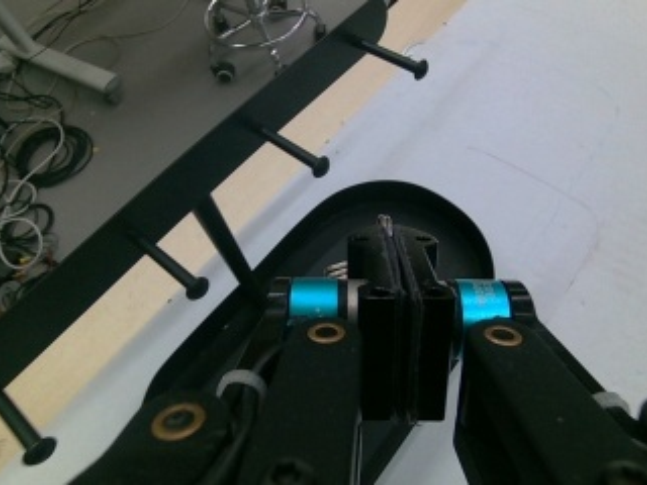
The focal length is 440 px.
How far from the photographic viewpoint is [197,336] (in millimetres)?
314

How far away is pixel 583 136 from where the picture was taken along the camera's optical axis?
1.258 feet

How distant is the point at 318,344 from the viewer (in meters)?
0.070

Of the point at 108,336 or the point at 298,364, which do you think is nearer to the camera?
the point at 298,364

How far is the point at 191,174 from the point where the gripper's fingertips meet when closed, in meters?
0.099

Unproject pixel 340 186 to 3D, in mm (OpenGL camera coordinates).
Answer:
(16, 49, -388)

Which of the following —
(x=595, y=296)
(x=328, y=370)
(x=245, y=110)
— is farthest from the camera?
(x=595, y=296)

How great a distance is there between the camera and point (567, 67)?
422mm

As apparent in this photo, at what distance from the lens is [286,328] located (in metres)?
0.086

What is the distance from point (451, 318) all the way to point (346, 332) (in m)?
0.022

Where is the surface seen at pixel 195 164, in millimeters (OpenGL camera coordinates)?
(-50, 31, -176)

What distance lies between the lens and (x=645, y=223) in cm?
33.9

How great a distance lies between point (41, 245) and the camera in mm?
1187

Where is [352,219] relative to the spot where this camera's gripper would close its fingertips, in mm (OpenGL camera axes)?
(10, 27, -256)

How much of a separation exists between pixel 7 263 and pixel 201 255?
1052mm

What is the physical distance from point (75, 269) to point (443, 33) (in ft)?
1.443

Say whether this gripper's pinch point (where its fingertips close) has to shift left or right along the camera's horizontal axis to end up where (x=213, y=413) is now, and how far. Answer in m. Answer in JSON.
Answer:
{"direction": "left", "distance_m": 0.030}

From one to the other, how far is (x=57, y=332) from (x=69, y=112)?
4.941ft

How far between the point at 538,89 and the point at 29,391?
515 mm

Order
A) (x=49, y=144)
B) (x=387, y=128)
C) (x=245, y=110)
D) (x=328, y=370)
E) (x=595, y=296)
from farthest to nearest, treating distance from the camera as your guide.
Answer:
(x=49, y=144) > (x=387, y=128) > (x=595, y=296) > (x=245, y=110) > (x=328, y=370)

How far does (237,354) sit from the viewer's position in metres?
0.328

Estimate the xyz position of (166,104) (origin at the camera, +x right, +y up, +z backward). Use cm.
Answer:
(-48.8, 43.4, -139.5)

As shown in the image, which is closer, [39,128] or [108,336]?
[108,336]

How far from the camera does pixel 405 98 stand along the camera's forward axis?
427mm

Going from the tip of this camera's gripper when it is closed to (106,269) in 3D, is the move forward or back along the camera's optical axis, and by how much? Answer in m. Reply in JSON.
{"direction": "forward", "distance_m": 0.055}

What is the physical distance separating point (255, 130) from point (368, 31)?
3.11 inches

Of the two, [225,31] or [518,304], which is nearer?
[518,304]
